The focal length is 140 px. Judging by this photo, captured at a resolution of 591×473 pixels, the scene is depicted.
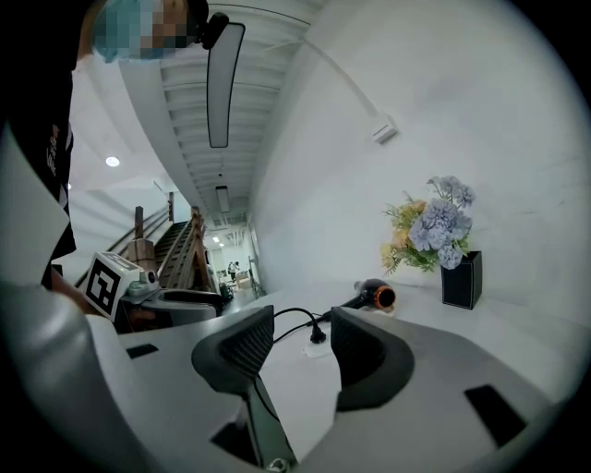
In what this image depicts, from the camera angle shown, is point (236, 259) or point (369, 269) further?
point (236, 259)

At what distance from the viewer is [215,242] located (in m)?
3.879

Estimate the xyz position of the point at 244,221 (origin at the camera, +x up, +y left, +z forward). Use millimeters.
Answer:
(529, 1702, 4293)

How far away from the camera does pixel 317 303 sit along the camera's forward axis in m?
0.573

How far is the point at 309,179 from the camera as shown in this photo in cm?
94.7

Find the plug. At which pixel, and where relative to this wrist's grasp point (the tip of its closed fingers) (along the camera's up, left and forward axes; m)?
(318, 335), offset (-0.160, -0.052, 0.159)

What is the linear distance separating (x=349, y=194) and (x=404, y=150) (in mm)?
314

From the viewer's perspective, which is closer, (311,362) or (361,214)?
(311,362)

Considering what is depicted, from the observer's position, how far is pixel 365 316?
78 mm

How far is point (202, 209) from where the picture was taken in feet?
10.821

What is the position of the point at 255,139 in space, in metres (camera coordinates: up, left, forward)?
(1.537, 0.660, 1.882)

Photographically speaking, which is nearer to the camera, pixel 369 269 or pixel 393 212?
pixel 393 212

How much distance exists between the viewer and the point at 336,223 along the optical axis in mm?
767

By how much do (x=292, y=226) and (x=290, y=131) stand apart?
889 mm

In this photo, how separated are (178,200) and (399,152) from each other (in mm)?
6278

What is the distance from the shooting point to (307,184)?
991 mm

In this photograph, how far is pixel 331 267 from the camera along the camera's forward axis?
34.21 inches

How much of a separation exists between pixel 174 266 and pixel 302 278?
1601 millimetres
